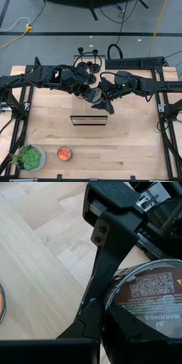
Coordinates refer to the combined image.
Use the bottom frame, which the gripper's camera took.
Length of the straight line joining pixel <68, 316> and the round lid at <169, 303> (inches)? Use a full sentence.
Between pixel <68, 316> and the round lid at <169, 303>, the distance is 7in.
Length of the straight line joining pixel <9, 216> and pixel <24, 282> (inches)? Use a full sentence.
Between pixel <9, 216> and pixel <24, 282>, the distance is 5in.
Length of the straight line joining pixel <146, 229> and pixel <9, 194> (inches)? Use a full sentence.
Between pixel <146, 229> and pixel <9, 194>, the distance is 17in.
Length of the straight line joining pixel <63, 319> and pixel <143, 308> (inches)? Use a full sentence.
Between pixel <63, 319> and pixel <143, 308>, the distance is 7in.
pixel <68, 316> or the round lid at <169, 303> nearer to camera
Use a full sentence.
For pixel <68, 316> versus the round lid at <169, 303>, closer to the camera is the round lid at <169, 303>.
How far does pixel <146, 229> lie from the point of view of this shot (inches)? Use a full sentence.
Pixel <146, 229> has a depth from the camera of 5in.
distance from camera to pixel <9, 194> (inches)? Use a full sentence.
The z-distance from the camera to pixel <9, 194> is 17in.
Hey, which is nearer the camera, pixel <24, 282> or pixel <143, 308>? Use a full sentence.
Comparing pixel <24, 282> and pixel <143, 308>, the smaller distance from the camera belongs to pixel <143, 308>.
